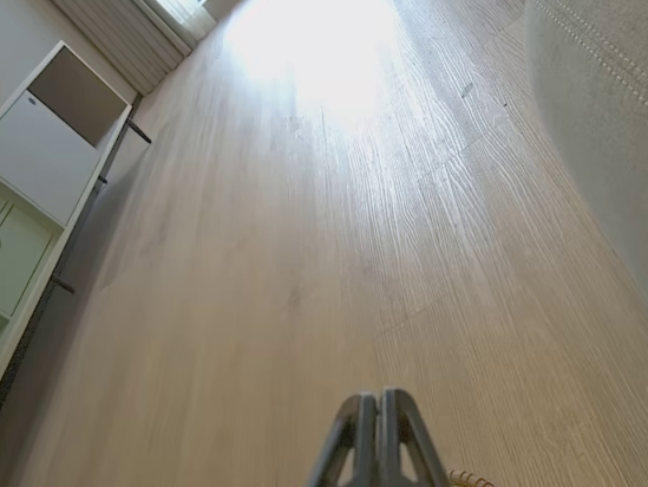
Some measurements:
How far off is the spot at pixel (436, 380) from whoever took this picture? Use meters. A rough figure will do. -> About 0.7 m.
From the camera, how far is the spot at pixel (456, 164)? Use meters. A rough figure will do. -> The spot at pixel (456, 164) sits about 0.9 m away.
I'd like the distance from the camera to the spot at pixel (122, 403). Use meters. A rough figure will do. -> 1.2 m or so.
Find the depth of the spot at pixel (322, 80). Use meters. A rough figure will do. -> Roughly 1.6 m.
